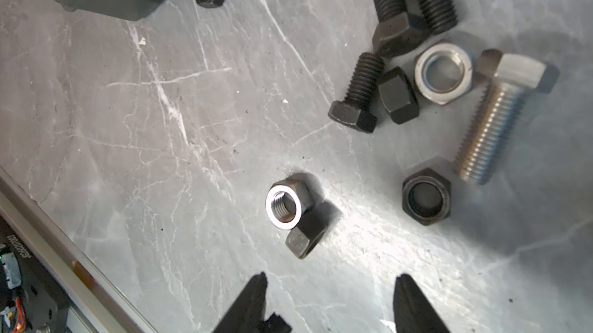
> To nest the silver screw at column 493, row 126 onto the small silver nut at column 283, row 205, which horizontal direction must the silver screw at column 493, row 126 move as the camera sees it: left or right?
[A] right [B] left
B
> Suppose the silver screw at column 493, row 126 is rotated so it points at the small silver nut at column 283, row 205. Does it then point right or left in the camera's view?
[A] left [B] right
A
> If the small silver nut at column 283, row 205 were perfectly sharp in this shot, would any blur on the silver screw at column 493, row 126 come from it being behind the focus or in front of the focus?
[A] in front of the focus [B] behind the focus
A
